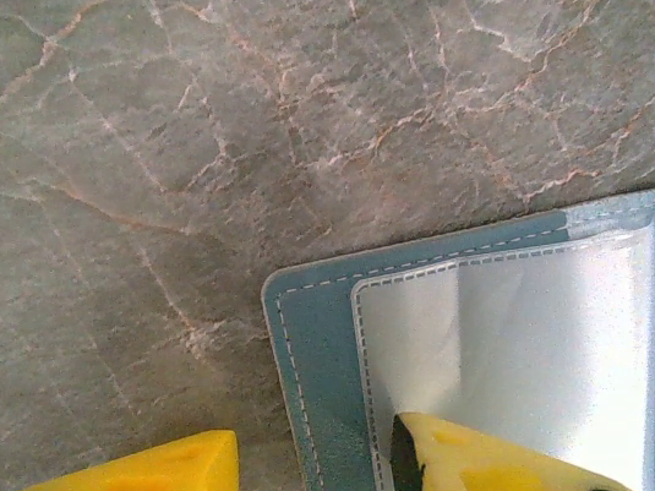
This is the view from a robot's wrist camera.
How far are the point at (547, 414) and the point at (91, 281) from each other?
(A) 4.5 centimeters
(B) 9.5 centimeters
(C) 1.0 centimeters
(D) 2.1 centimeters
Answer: (B)
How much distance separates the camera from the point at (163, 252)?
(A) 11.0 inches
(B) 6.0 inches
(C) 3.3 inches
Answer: (C)
